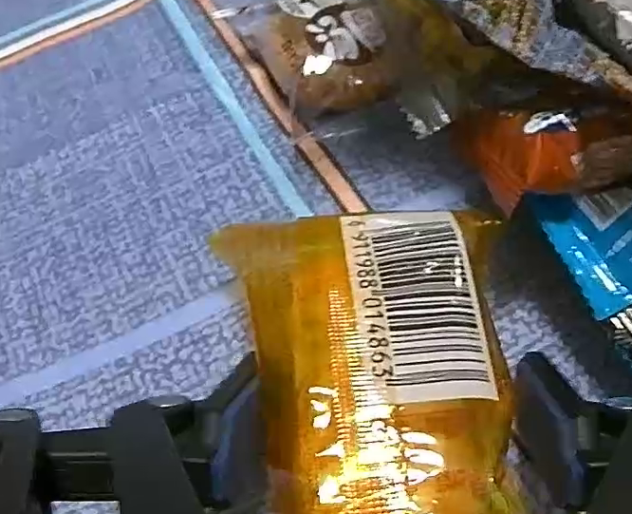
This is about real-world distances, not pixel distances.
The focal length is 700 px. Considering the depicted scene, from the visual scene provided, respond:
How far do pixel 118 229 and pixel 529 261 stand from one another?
0.381 ft

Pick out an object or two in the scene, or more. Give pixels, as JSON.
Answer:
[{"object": "yellow transparent snack packet", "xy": [387, 364]}]

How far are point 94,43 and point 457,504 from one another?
222 mm

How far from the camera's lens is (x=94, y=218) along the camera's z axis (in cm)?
20.4

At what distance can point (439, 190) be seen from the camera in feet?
0.658

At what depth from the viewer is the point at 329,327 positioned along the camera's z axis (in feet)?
0.407

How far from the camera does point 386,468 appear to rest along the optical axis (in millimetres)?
108

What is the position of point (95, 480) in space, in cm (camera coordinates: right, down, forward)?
(-2.9, 2.9, 8.7)

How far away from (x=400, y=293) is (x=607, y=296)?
0.058 meters

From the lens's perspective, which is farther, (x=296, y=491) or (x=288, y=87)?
(x=288, y=87)

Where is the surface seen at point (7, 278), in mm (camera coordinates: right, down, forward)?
(-91, 7, 194)

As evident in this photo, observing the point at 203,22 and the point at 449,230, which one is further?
the point at 203,22

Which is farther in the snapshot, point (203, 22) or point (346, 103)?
point (203, 22)

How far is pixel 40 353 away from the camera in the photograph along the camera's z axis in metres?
0.178

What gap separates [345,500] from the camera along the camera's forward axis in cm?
10.6

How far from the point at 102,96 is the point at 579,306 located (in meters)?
0.170

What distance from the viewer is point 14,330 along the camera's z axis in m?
0.183

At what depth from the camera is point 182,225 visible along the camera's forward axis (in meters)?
0.199
